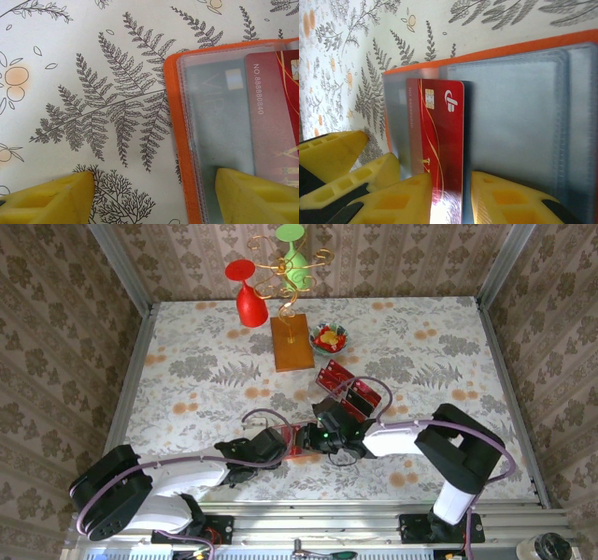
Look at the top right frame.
The picture puts point <386, 164> at a depth of 13.2 cm.
A straight line from point <432, 9> to the red credit card at <439, 126> would be 7.2 cm long.
The distance between the lens and the red credit card at <439, 126> is 10.3 cm.
